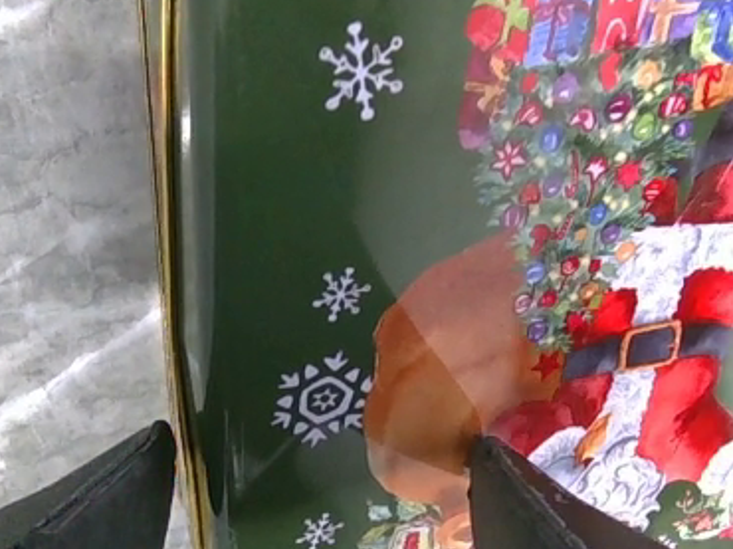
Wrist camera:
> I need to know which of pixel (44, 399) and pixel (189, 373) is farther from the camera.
Pixel (44, 399).
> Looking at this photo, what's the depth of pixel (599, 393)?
15.4 centimeters.
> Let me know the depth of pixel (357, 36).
10.4 centimeters.
